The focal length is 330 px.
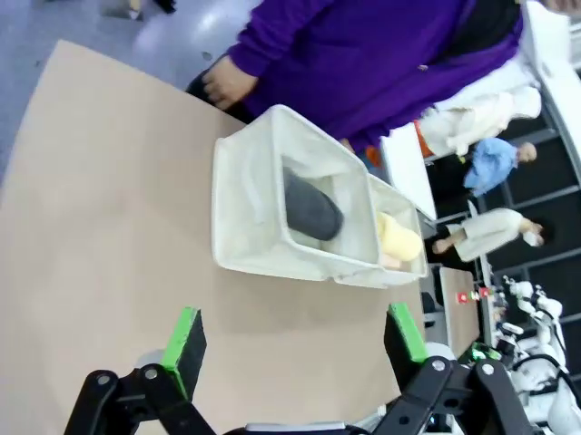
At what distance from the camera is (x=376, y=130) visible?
2.430ft

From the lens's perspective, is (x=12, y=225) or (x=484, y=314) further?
(x=484, y=314)

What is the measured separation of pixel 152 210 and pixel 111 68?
225 millimetres

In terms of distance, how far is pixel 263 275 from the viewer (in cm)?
53.5

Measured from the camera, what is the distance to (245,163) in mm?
468

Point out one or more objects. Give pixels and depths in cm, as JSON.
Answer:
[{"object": "table", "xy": [101, 227], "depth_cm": 34.5}]

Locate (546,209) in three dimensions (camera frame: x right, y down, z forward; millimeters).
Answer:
(3004, -155, 3031)

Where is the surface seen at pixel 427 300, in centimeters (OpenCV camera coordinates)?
(86.2, 48.6, 190.6)

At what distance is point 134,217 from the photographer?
384 mm

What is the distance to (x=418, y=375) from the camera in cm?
8.7

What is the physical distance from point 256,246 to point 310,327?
0.246m

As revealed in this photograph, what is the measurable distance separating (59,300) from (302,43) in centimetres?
53.2

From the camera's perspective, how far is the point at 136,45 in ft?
4.563

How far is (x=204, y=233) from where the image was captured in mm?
466

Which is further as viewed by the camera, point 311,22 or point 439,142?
point 439,142

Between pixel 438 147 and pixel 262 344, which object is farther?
pixel 438 147

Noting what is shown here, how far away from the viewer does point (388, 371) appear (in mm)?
782

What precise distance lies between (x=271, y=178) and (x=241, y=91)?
234 mm
